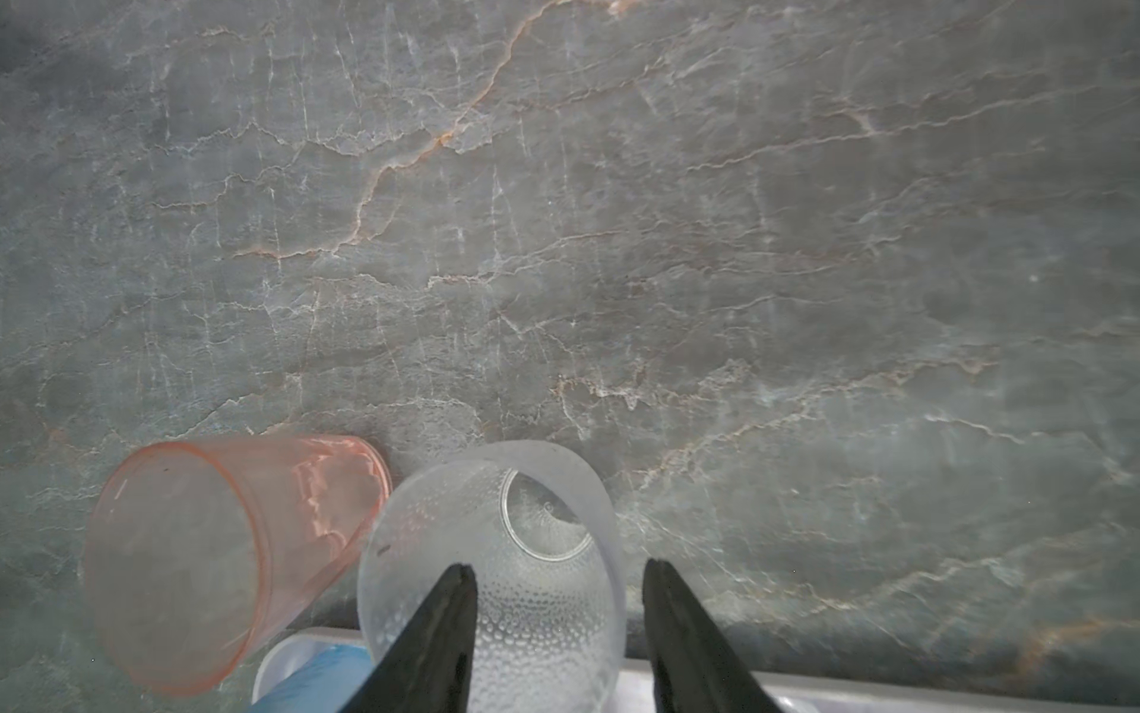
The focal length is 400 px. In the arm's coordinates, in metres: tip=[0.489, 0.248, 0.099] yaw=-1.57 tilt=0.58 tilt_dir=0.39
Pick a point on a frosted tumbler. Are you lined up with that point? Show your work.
Frosted tumbler: pixel (259, 530)
Where the gripper would land: (597, 494)
Gap right in the image ≈ -0.092 m
Gap up in the image ≈ 0.003 m
Image right, in the arm's axes = (cos(yaw), sin(yaw)) = (cos(-1.57), sin(-1.57)) = (0.001, -1.000)
Image up, in the arm's axes = (-sin(yaw), cos(yaw)) = (1.000, 0.001)
Move = gap right × image right + gap up × image up = -0.092 × (0.001, -1.000) + 0.003 × (1.000, 0.001) = (0.003, 0.092) m
New position = tip + move = (0.489, 0.248) + (0.003, 0.092) = (0.492, 0.340) m
Length of the move = √(0.003² + 0.092²) = 0.092 m
Lined up (within 0.02 m)? 0.092 ≥ 0.02, so no
